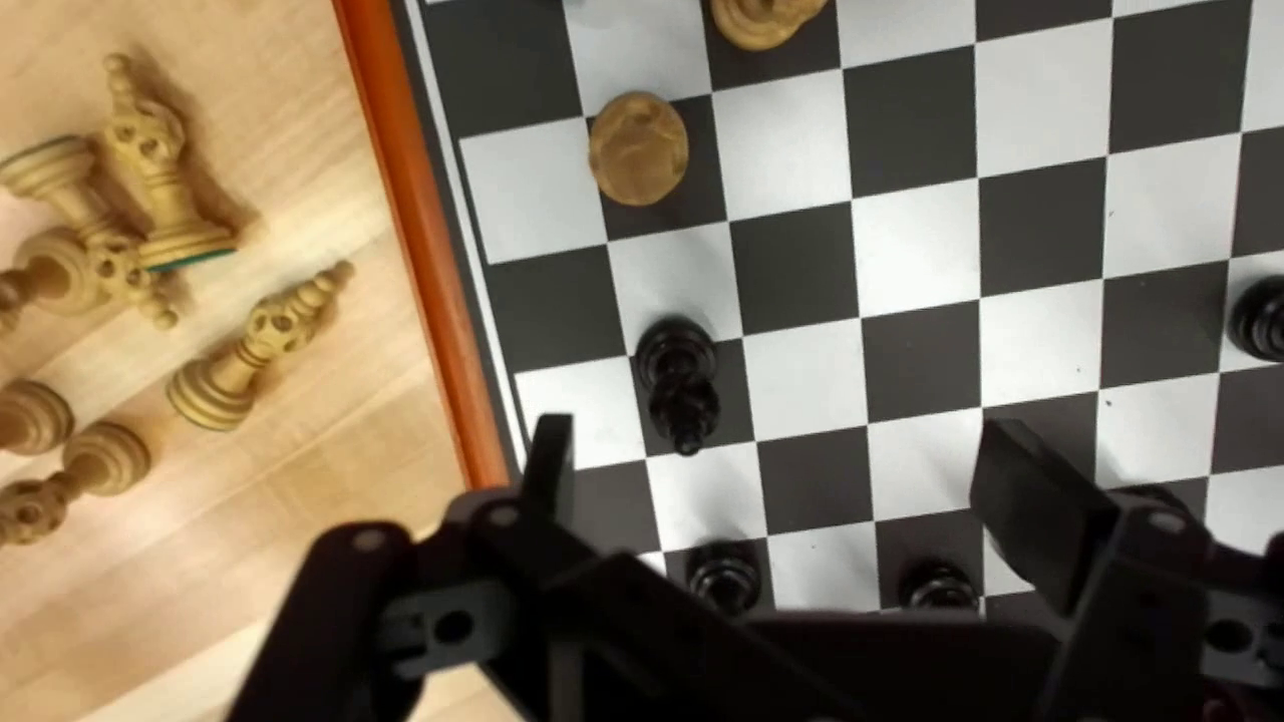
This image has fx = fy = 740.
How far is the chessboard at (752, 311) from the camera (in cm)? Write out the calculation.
Actual size ≈ 24.8 cm
Endpoints: (469, 311), (1226, 311)
Size in pixels = 1226 - 469 = 757 px
Distance = focal length * actual size / size in pixels = 740 * 24.8 / 757 = 24.2 cm
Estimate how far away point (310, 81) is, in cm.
24.2
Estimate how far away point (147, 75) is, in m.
0.241
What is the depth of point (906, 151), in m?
0.225
